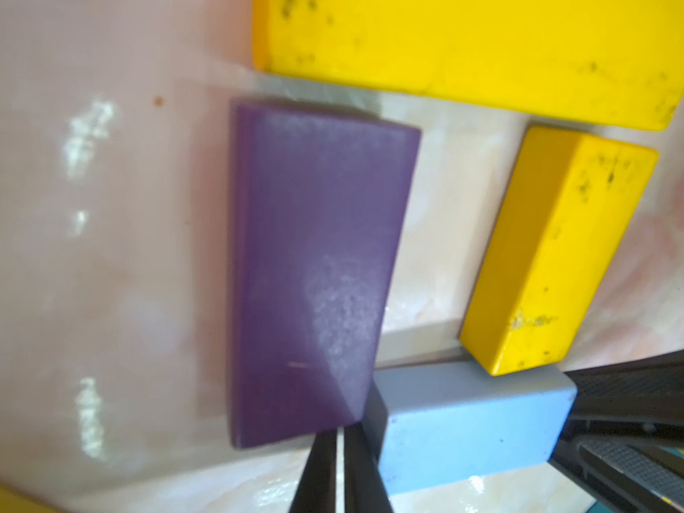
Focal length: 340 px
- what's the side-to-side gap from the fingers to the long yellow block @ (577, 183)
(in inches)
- Right by 2.0 inches
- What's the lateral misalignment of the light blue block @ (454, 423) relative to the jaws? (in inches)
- Right by 1.1 inches
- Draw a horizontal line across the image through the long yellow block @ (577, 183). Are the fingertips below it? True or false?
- True
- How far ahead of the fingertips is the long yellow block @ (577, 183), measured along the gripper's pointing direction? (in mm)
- 8 millimeters
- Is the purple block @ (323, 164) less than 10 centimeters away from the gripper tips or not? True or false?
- True
